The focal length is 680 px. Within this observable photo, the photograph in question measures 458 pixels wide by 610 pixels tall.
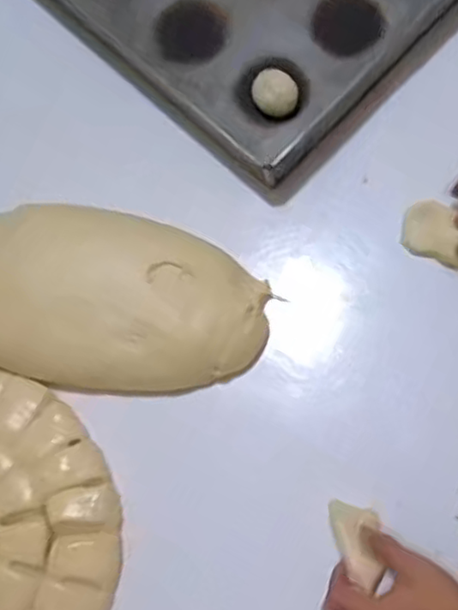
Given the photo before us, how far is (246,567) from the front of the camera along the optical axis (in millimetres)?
801

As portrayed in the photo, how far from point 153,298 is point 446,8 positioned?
468mm

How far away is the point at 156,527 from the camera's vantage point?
802 mm

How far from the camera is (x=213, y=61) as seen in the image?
2.556 feet

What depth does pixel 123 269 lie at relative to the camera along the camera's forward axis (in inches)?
26.62

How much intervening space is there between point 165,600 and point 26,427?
0.254m

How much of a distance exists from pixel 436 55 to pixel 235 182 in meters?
0.271

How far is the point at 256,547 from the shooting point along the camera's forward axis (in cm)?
81.6

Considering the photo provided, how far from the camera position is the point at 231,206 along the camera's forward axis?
75.9 centimetres

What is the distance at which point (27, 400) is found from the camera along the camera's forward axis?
69.9cm

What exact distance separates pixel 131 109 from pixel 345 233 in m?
0.278

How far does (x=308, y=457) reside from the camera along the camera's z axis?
862 millimetres

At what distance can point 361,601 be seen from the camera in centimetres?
54.5

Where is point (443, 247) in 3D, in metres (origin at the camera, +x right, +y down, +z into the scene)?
(0.221, -0.059, 0.667)

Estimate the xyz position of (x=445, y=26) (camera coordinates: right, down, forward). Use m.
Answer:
(0.249, -0.316, 0.760)

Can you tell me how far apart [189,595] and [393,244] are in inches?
18.00

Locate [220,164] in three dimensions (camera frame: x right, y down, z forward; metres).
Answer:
(-0.002, -0.148, 0.752)
